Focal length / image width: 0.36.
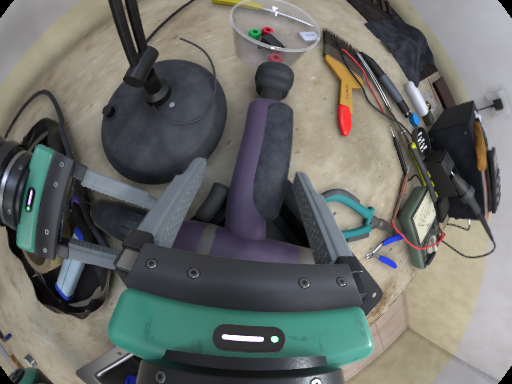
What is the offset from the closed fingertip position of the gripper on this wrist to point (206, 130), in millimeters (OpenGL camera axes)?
(-47, 47, -16)

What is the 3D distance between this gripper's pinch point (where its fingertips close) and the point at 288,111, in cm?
7.5

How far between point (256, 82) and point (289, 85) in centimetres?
4.2

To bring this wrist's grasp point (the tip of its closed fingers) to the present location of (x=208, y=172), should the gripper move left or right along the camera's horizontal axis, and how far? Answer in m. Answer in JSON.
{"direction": "left", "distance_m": 0.050}

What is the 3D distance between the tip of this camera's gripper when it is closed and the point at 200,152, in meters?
0.062

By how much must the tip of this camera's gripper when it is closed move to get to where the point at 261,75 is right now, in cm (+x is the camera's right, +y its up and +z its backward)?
(1.1, 11.6, -1.8)

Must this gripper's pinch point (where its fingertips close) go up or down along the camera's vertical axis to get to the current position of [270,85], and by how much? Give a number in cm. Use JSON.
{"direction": "up", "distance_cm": 10.2}

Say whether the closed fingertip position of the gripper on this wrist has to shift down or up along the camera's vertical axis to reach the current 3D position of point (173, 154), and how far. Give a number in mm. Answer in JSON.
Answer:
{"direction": "up", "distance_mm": 21}

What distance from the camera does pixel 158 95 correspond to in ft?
0.507

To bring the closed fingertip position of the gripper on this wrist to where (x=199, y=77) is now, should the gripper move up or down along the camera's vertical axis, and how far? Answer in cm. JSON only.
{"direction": "up", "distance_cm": 11.5}

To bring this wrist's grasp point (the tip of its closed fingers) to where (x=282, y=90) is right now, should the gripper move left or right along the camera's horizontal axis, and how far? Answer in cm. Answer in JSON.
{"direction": "right", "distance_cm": 3.5}

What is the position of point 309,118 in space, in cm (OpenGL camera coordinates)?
(7.3, 10.0, -23.3)

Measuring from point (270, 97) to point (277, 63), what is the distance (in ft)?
0.165

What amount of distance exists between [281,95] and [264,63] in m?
0.046

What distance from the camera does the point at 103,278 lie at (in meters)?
0.157

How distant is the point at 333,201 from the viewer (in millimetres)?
229

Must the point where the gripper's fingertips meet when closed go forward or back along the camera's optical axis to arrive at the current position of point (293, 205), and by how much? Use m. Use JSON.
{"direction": "forward", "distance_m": 0.026}

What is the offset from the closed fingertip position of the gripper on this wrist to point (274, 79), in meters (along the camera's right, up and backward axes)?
(0.026, 0.109, -0.015)

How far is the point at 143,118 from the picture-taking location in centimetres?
16.5

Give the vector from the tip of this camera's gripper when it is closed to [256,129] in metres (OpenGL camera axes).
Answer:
(0.006, 0.041, -0.001)
